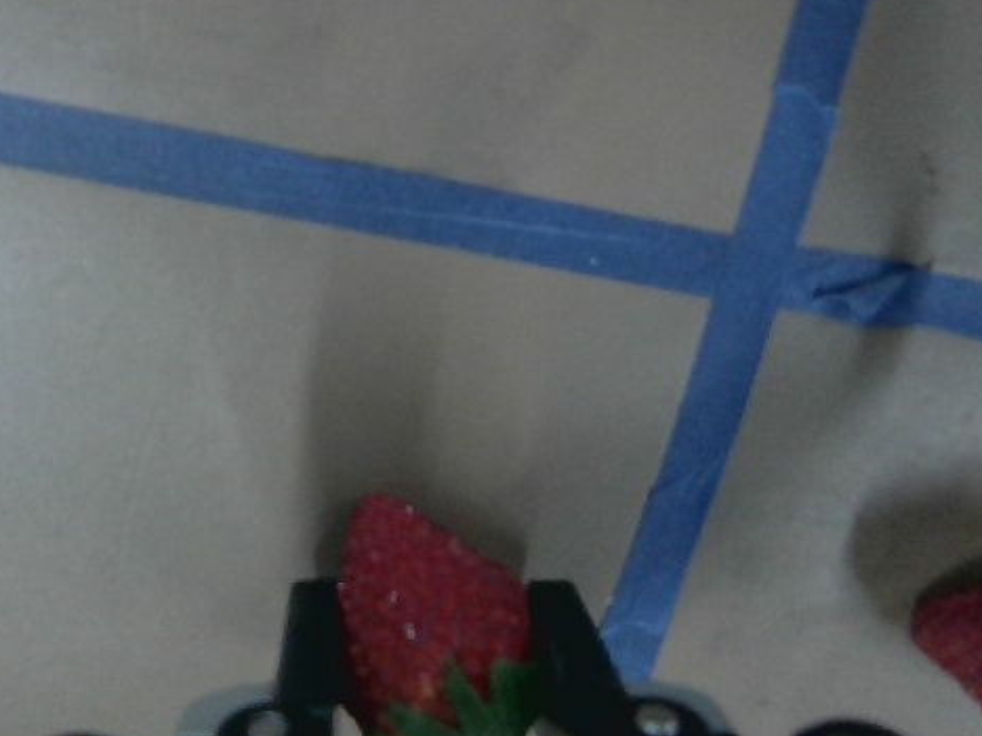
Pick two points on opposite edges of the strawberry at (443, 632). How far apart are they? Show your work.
True size ≈ 2.6 cm
Endpoints: (346, 640), (529, 626)
Size in pixels = √((529 − 346)² + (640 − 626)²) = 184 px
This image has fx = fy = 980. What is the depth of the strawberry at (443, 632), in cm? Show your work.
Depth = focal length × true size / size in pixels = 980 × 2.6 / 184 = 13.8 cm
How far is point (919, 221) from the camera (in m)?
0.145
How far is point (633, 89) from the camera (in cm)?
13.9
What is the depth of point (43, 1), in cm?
13.3
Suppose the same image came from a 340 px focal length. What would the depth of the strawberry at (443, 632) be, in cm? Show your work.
Depth = focal length × true size / size in pixels = 340 × 2.6 / 184 = 4.8 cm
